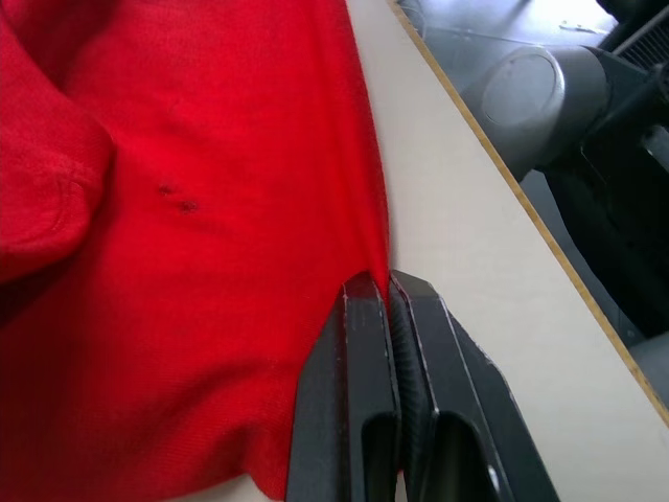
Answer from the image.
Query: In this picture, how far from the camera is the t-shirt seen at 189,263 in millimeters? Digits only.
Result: 104
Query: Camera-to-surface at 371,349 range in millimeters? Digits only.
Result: 67
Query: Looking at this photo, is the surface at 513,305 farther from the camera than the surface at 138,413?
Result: yes
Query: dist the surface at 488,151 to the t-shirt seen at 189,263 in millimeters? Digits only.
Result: 97
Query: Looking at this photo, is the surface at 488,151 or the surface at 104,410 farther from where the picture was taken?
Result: surface at 488,151
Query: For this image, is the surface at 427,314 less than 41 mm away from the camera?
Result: no
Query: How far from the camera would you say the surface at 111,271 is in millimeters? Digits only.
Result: 101
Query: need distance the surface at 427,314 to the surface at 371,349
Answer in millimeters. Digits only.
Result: 12
